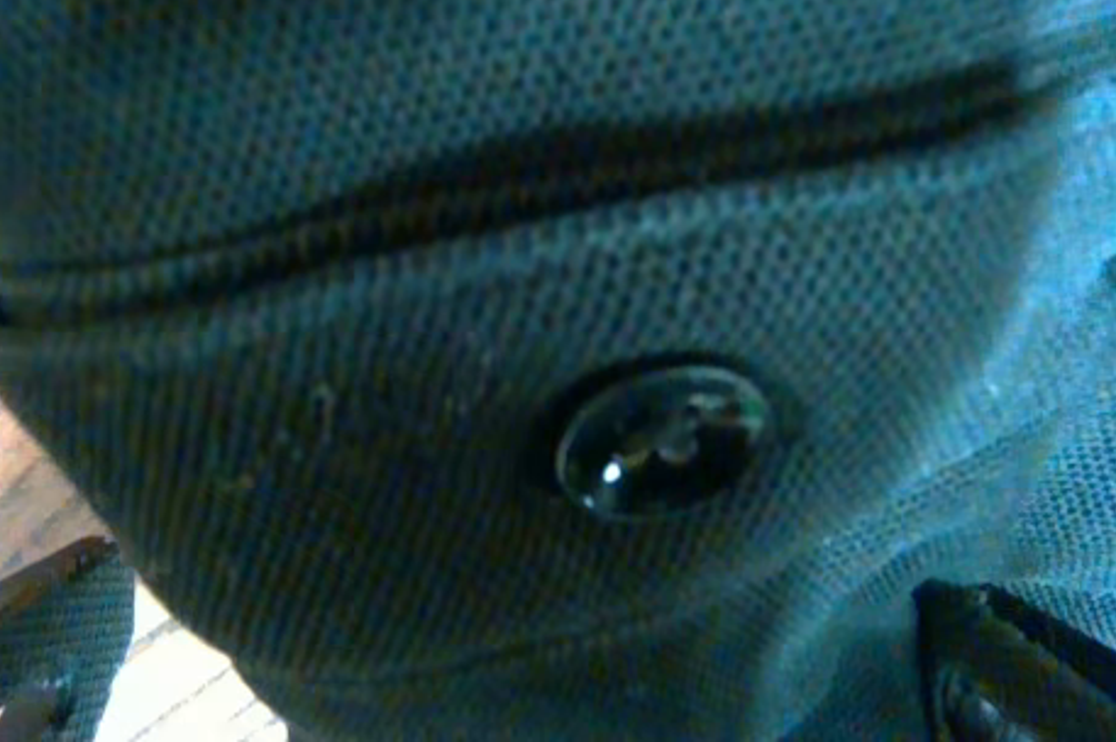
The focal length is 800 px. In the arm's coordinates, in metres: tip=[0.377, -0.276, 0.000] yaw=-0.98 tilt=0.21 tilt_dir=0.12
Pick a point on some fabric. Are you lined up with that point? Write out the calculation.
Fabric: pixel (577, 123)
Going straight down, the gripper lands at: (504, 586)
Offset right in the picture ≈ 0.002 m
Offset up in the picture ≈ 0.055 m
Picture right, in the arm's axes = (cos(yaw), sin(yaw)) = (cos(-0.98), sin(-0.98)) = (0.557, -0.830)
Picture up, in the arm's axes = (-sin(yaw), cos(yaw)) = (0.830, 0.557)
Move = offset right · picture right + offset up · picture up = 0.002 · (0.557, -0.830) + 0.055 · (0.830, 0.557) = (0.047, 0.029) m
New position = tip + move = (0.377, -0.276) + (0.047, 0.029) = (0.424, -0.247) m
Distance to move = √(0.047² + 0.029²) = 0.055 m
Lined up (within 0.02 m)? 0.055 ≥ 0.02, so no
